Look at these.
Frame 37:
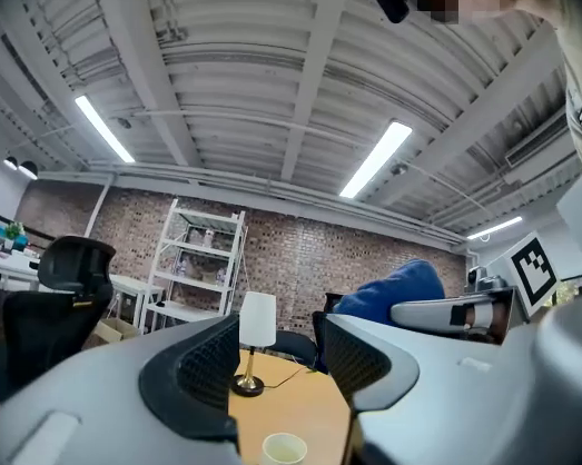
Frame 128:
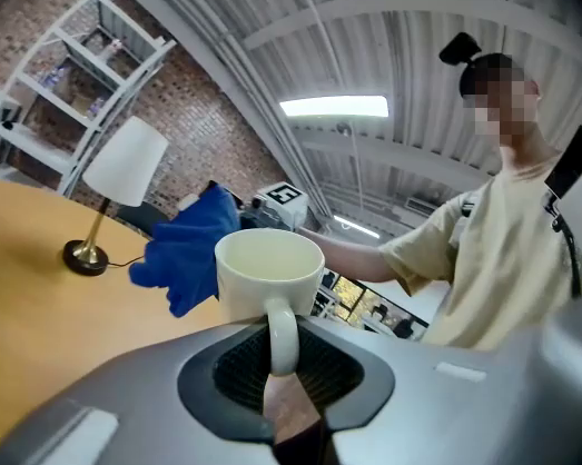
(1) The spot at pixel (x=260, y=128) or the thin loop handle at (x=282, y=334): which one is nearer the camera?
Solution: The thin loop handle at (x=282, y=334).
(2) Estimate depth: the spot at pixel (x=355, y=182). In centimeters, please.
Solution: 335 cm.
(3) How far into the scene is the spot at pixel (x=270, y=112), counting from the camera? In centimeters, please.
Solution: 210 cm.
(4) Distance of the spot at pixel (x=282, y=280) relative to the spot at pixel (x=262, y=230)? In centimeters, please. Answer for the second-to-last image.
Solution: 84 cm.
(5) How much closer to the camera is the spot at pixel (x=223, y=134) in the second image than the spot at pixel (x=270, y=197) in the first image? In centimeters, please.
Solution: 74 cm.
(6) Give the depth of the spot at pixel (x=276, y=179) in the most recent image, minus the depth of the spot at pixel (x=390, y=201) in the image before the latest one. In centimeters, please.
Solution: 72 cm.
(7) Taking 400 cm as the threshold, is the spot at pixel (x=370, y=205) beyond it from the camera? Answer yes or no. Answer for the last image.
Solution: No.
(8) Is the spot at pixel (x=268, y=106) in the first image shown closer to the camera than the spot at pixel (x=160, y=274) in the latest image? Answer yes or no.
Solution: No.
